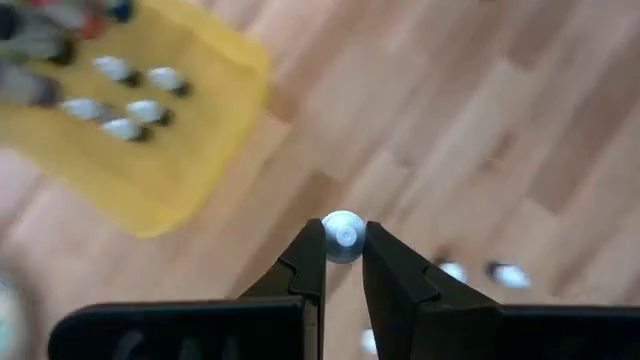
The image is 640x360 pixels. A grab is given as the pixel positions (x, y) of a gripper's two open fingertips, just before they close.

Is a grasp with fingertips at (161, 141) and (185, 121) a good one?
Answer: No

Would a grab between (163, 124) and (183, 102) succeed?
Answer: No

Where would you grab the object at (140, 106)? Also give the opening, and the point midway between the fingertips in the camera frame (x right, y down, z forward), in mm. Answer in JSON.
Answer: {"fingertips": [[148, 89], [168, 141]], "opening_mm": 55, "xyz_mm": [-160, -65, 314]}

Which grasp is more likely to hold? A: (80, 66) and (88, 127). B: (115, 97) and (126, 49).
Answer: B

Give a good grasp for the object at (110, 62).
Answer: [[116, 92], [136, 57]]

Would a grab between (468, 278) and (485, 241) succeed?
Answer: No

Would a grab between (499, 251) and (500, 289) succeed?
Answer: Yes

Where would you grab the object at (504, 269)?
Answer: [[489, 288], [506, 252]]

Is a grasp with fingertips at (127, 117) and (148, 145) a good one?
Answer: Yes

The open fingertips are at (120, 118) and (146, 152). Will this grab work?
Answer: Yes

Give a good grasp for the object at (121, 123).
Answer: [[126, 117], [147, 147]]

